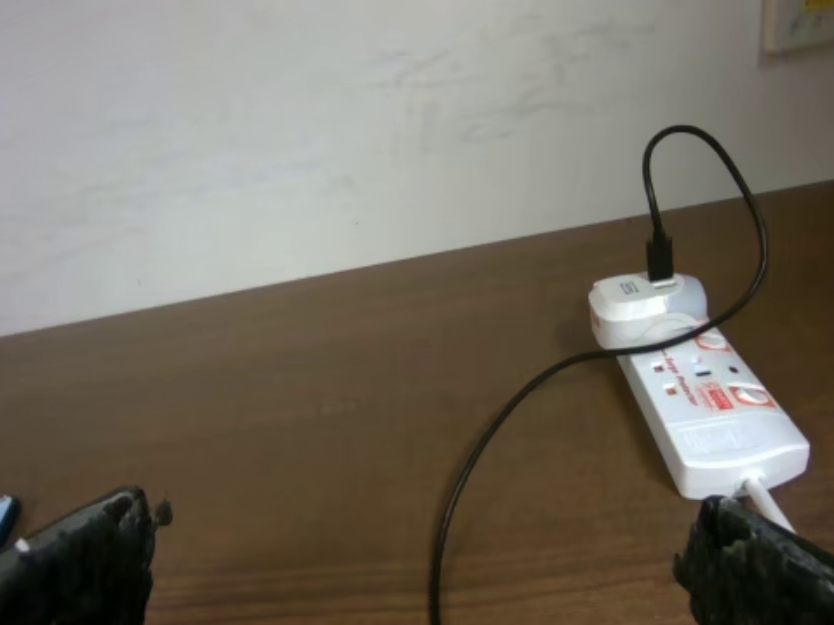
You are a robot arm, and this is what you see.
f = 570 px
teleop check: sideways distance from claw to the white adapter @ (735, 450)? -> 15.3 centimetres right.
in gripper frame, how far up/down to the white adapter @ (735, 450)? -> 10.8 centimetres down.
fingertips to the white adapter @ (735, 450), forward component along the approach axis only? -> Approximately 15.6 centimetres.
